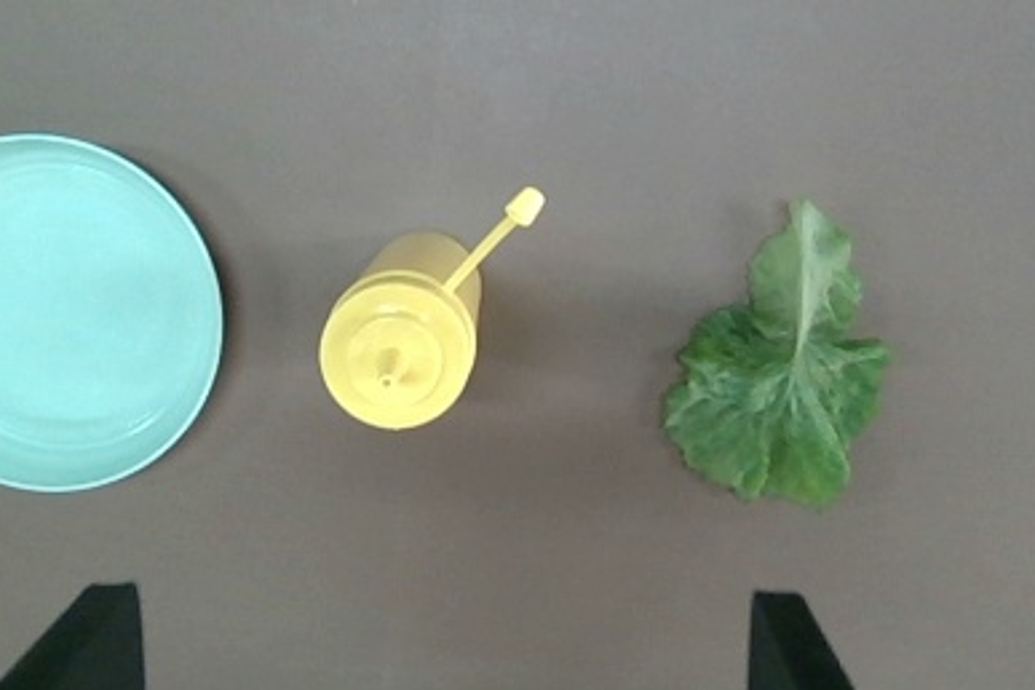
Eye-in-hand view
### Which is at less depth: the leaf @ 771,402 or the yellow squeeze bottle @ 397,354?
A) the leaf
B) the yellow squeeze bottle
B

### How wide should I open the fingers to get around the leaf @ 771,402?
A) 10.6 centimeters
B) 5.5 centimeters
A

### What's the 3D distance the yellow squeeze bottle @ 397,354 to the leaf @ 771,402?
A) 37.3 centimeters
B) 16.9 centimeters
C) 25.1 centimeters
C

